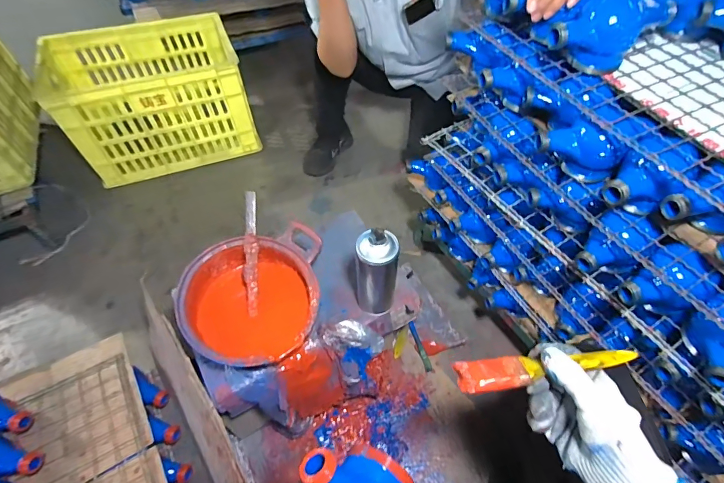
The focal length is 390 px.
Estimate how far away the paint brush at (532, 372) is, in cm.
36.3
